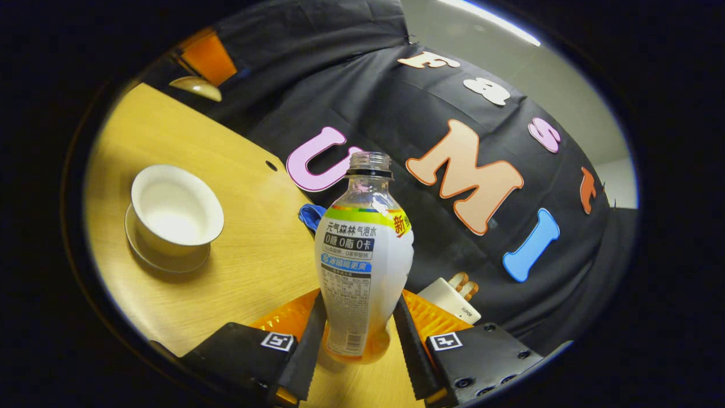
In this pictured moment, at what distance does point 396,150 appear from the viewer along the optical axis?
0.648 metres

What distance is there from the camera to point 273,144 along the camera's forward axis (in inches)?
30.75

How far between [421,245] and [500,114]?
2.495 ft

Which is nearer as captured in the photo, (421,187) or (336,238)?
(336,238)

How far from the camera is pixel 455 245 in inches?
20.86

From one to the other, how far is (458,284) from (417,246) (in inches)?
8.73

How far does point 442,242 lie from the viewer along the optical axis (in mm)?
545

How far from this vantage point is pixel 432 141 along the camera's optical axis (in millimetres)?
614

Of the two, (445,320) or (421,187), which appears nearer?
(445,320)

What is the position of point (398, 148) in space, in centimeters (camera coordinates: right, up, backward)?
(13.3, 23.3, -64.7)

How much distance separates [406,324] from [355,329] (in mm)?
41

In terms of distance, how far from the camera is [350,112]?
0.741m

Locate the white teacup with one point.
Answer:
(177, 206)

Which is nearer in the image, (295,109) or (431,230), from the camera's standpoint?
(431,230)

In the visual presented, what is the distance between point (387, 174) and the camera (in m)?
0.109

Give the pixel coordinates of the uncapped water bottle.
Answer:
(364,250)

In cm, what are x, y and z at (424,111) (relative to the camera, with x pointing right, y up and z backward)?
(26.0, 44.4, -64.9)

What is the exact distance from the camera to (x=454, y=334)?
6.0 centimetres

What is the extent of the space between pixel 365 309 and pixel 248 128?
1.024 metres
